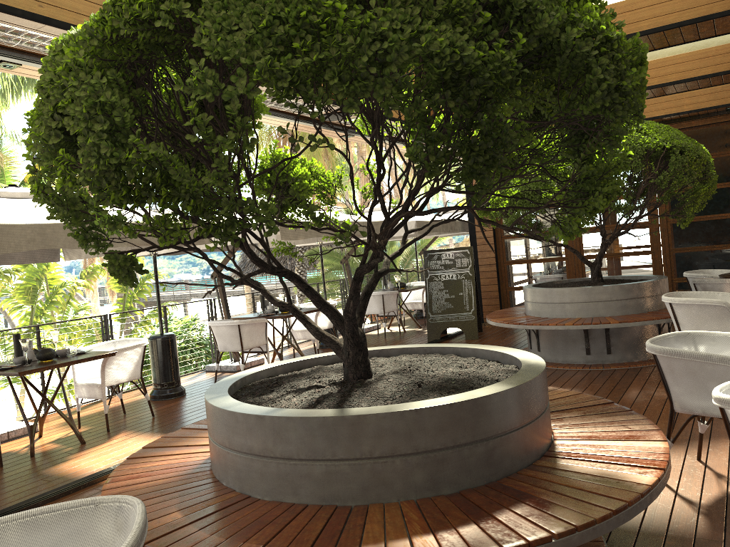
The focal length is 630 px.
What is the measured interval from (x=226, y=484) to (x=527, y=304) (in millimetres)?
5462

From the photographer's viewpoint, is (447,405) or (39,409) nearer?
(447,405)

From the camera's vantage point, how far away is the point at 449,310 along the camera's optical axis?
9.64 m

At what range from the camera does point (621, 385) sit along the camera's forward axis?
19.1 feet

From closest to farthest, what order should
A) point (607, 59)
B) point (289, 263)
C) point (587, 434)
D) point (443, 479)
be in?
point (607, 59), point (443, 479), point (587, 434), point (289, 263)

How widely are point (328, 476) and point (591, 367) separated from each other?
4996mm

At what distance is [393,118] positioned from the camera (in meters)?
7.48

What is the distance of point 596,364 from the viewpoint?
266 inches

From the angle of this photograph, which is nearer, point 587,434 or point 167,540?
point 167,540

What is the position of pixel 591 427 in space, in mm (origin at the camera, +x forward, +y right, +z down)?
(2929, 1049, 771)

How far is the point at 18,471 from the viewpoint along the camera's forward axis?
4.89m

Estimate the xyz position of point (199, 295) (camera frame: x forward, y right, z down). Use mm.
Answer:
(45342, -11890, 2426)

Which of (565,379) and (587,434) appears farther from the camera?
(565,379)

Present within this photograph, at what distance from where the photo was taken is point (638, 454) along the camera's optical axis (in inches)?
99.0

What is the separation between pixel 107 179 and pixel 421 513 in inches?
59.5

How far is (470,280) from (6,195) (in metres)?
6.42

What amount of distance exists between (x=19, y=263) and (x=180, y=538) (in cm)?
571

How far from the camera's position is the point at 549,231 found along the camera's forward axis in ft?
21.7

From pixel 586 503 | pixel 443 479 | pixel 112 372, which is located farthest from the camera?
pixel 112 372

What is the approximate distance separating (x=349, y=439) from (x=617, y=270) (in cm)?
876

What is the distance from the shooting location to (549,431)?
275 centimetres

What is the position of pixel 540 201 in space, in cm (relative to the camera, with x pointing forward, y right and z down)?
(641, 178, -60)

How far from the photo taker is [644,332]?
6743 millimetres
